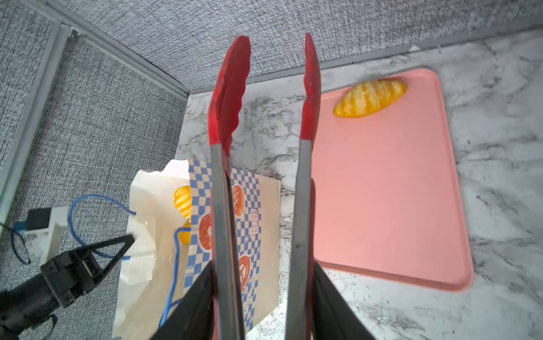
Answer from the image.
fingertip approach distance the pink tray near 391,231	20 centimeters.
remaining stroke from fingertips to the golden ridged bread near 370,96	34 centimeters.
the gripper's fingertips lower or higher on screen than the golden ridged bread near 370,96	Lower.
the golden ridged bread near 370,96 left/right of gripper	Right.
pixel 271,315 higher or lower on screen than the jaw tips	Lower.
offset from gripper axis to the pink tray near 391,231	Right by 24 centimeters / down by 18 centimeters.
